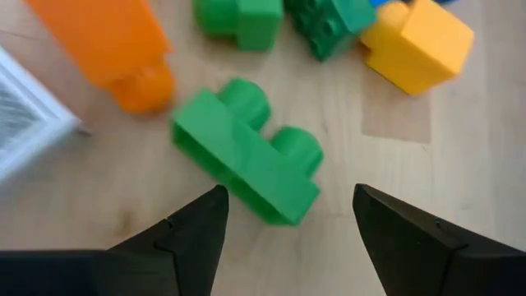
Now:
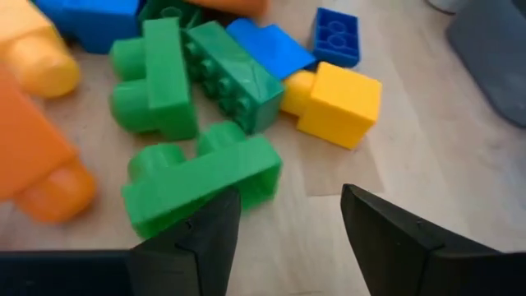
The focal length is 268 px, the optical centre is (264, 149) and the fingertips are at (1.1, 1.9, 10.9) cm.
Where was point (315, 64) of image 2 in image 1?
out of view
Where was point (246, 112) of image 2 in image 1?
[331, 36]
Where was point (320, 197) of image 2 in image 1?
[373, 137]
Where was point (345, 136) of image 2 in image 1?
[413, 82]
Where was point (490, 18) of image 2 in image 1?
out of view
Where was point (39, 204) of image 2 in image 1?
[130, 95]
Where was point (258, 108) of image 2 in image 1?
[343, 35]
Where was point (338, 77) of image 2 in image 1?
[434, 17]
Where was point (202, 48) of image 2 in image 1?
out of view
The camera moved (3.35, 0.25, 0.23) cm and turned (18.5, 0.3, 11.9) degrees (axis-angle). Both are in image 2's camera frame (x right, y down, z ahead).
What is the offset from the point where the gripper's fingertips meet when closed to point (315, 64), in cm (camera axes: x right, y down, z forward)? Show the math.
Same point in image 1: out of view, so can't triangulate
Estimated depth ≈ 16.2 cm
Right of the camera = (x - centre x) · depth / focal length = (315 - 264) · 16.2 / 268 = 3.1 cm
Down from the camera = (y - centre y) · depth / focal length = (64 - 149) · 16.2 / 268 = -5.1 cm
Offset = (right, down, depth) - fingertips = (3.1, -5.1, 16.2) - (1.1, 1.9, 10.9) = (2.0, -7.0, 5.3) cm
Is that point where the fingertips would close? no
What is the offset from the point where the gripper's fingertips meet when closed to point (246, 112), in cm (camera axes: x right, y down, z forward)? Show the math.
Same point in image 1: (331, 36)
Lens distortion: small
Corrected for the turn = (331, 36) rotated by (-18.5, -0.3, -11.9) degrees = (310, 118)
Shift in x = 310 - 246 = 64 px
Pixels from centre = 310 - 264 = 46 px
Depth = (focal length · move right - pixels from centre · move ahead) / shift = (268 · 3.35 - 46 · 0.23) / 64 = (897.8 - 10.58) / 64 = 887.22 / 64 = 13.9 cm
Right of the camera = (x - centre x) · depth / focal length = (246 - 264) · 13.9 / 268 = -0.9 cm
Down from the camera = (y - centre y) · depth / focal length = (112 - 149) · 13.9 / 268 = -1.9 cm
Offset = (right, down, depth) - fingertips = (-0.9, -1.9, 13.9) - (1.1, 1.9, 10.9) = (-2.0, -3.8, 3.0) cm
Is that point where the fingertips would close? no
